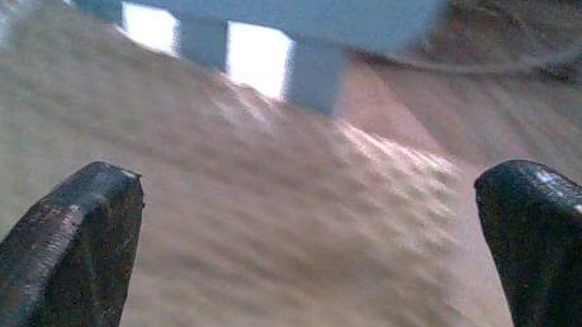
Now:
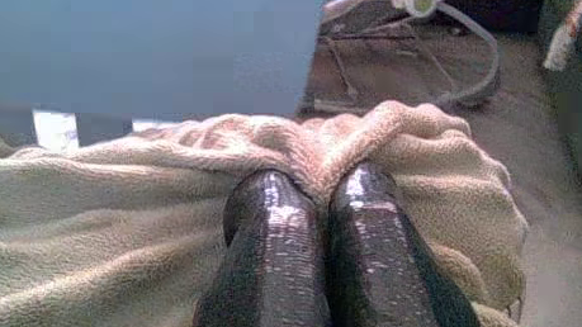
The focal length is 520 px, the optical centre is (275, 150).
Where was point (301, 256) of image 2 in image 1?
moved
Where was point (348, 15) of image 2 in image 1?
out of view
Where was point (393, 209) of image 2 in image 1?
on the gripper
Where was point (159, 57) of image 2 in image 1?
out of view
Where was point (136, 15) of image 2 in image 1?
out of view
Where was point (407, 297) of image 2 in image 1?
on the gripper
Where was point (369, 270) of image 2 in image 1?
on the gripper
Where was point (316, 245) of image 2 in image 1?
on the gripper
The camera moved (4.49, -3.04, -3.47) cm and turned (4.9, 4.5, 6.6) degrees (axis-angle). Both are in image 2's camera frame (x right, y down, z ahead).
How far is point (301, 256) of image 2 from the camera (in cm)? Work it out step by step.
Match in image 1: it moved, so can't triangulate
Depth ≈ 6.6 cm
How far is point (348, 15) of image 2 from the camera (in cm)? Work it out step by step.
Match in image 1: out of view, so can't triangulate
Depth ≈ 117.6 cm
